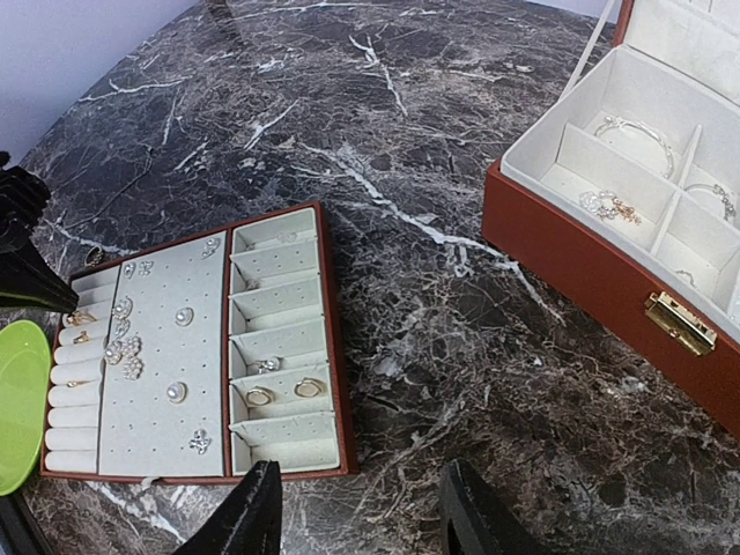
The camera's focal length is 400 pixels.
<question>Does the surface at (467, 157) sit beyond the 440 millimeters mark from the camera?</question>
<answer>no</answer>
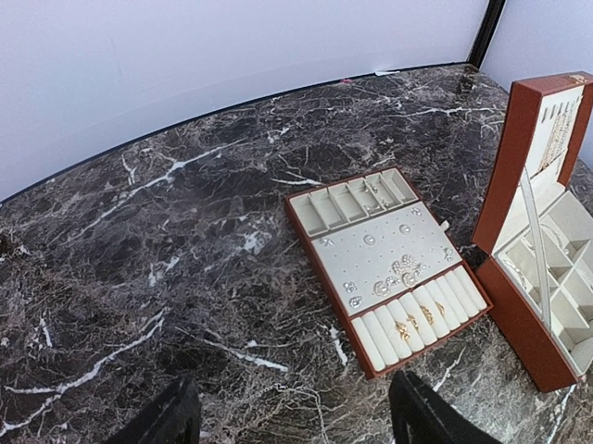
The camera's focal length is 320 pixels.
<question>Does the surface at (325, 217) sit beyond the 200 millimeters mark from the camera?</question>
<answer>yes</answer>
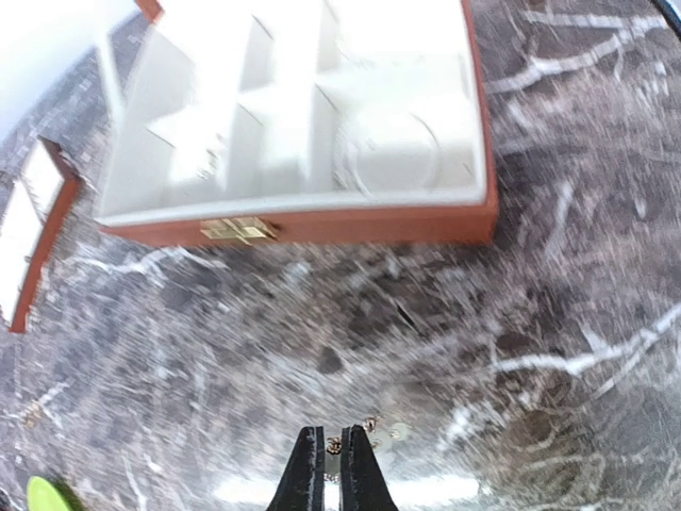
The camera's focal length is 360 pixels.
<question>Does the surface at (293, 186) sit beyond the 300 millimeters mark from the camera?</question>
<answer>no</answer>
